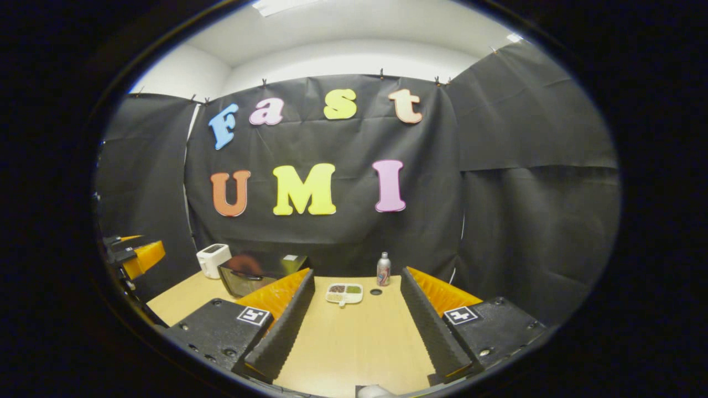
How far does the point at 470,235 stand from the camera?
2.617 feet

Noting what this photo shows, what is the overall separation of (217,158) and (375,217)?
3.628 feet

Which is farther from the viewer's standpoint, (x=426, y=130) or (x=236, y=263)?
(x=426, y=130)

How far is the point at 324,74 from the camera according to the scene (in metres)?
0.904

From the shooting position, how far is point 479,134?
2.164 feet

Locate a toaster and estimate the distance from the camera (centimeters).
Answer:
[213, 260], 64.2 centimeters

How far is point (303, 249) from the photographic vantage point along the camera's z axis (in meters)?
0.925

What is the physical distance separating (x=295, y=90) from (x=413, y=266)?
4.800 ft

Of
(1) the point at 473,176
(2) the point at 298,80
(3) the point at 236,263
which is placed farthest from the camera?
(2) the point at 298,80

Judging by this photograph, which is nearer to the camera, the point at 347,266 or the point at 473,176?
the point at 473,176

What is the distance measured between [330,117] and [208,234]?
120.5 centimetres

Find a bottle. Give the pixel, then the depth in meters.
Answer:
(384, 268), 0.734 meters

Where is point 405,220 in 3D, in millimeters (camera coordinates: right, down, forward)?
(267, 106, 911)

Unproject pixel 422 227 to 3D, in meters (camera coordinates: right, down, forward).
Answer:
(0.367, 0.153, 0.909)

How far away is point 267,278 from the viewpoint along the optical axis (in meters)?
0.498

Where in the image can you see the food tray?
[344, 293]

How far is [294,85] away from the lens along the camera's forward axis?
0.897 meters

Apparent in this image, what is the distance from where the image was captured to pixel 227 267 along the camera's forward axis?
0.518m

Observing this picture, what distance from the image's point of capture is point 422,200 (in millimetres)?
908

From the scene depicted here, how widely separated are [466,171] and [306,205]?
0.909 meters
